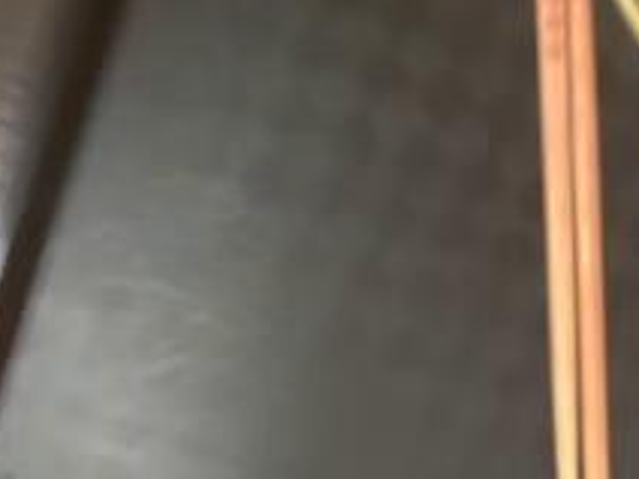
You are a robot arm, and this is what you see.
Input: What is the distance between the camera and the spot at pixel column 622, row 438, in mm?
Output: 296 millimetres
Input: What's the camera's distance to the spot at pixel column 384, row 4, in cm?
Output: 23.5 centimetres
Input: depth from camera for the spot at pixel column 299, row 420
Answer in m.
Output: 0.280 metres
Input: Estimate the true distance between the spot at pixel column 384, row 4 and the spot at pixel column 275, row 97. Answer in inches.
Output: 1.4 inches
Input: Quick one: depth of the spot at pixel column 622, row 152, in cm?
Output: 25.8 centimetres
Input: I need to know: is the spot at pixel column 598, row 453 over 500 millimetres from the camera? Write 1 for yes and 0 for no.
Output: 0
